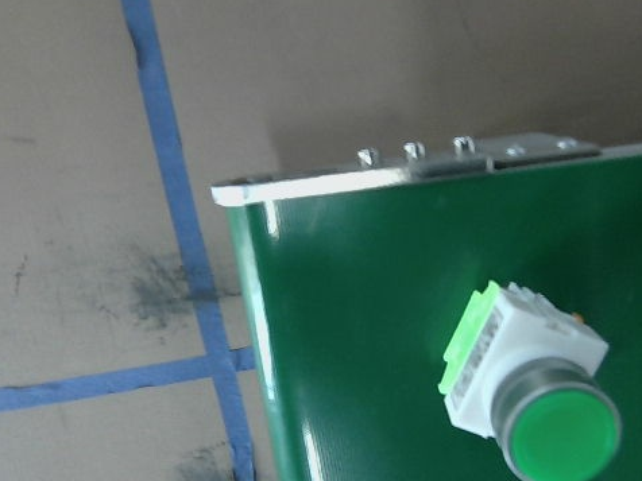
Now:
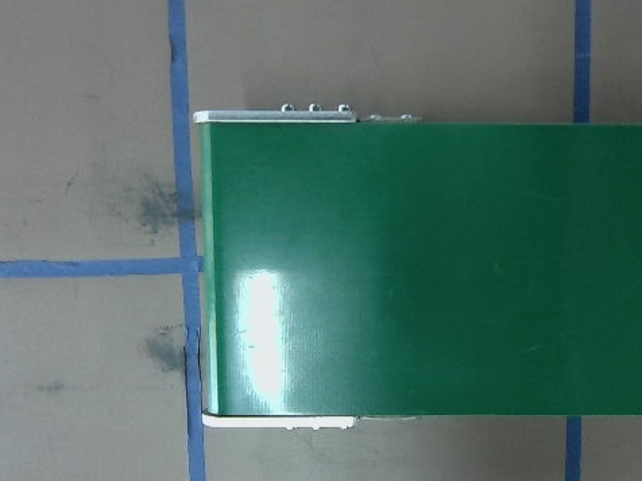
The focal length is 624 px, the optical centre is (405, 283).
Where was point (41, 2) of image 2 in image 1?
out of view
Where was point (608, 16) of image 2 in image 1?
out of view
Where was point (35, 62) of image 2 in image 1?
out of view
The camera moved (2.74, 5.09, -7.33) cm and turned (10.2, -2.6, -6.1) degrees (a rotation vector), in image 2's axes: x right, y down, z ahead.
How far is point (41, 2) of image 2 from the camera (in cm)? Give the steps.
Same point in image 1: out of view, so can't triangulate
Depth ≈ 37.1 cm
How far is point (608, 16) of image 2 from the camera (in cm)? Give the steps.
Same point in image 1: out of view, so can't triangulate
Depth ≈ 37.4 cm
